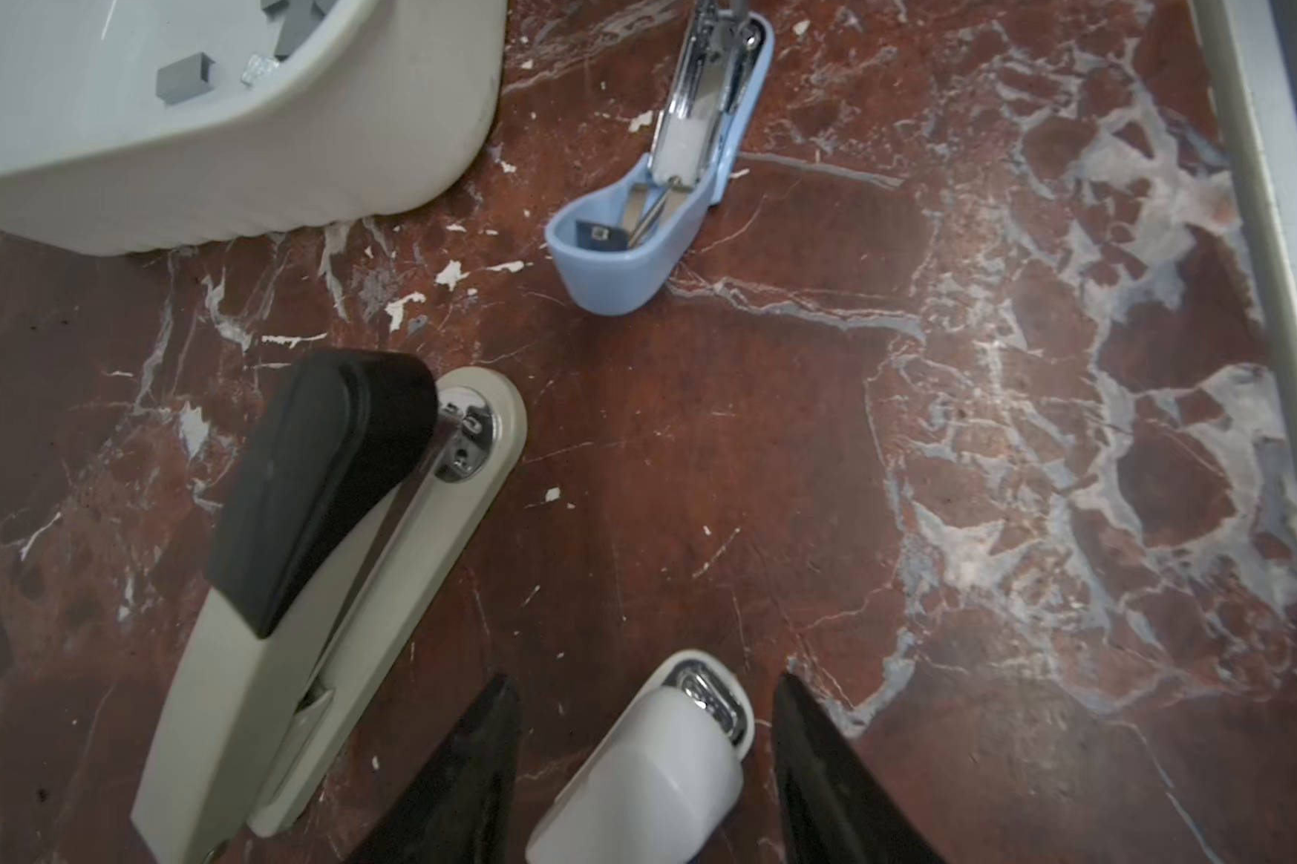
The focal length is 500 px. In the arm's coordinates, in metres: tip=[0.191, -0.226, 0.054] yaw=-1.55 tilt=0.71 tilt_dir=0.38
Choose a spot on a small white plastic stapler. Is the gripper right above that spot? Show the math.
Small white plastic stapler: pixel (652, 761)
Going straight down, the gripper lands at: (687, 648)
Offset right in the image ≈ -0.001 m
Offset up in the image ≈ -0.014 m
Image right, in the arm's axes = (cos(yaw), sin(yaw)) = (cos(-1.55), sin(-1.55)) = (0.021, -1.000)
Image up, in the arm's axes = (-sin(yaw), cos(yaw)) = (1.000, 0.021)
Move = offset right × image right + offset up × image up = -0.001 × (0.021, -1.000) + (-0.014) × (1.000, 0.021) = (-0.014, 0.001) m
Target = tip + move = (0.191, -0.226) + (-0.014, 0.001) = (0.177, -0.225) m
Length of the move = √((-0.014)² + 0.001²) = 0.014 m
Lined up (within 0.02 m)? 0.014 < 0.02, so yes
